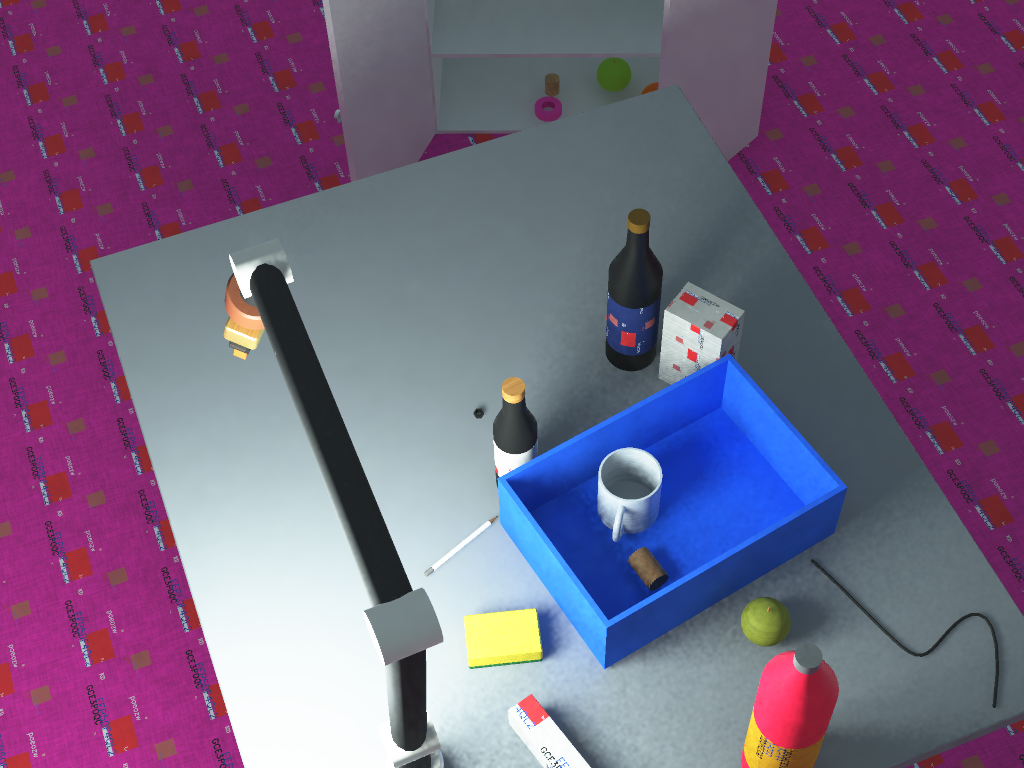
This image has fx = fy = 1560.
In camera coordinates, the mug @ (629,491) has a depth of 2.19 m.
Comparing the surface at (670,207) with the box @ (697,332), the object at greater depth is the surface at (670,207).
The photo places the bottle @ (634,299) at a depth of 2.17 m.
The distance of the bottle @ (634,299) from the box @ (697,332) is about 0.10 m.
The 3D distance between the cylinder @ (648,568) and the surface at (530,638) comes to 0.19 m.
